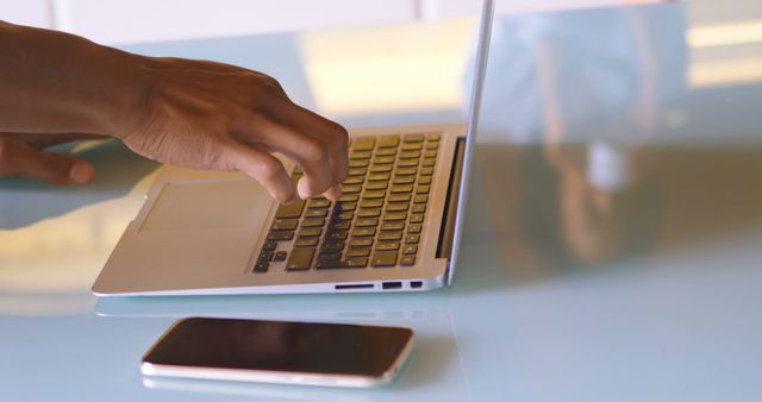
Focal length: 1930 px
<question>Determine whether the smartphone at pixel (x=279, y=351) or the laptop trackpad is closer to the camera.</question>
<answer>the smartphone</answer>
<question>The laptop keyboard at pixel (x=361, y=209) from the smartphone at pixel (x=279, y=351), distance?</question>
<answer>~0.177 m</answer>
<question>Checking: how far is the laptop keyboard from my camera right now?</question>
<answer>~1.147 m</answer>
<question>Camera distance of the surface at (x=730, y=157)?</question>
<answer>~1.204 m</answer>
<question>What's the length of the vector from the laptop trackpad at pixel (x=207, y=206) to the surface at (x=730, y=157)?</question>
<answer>~0.327 m</answer>
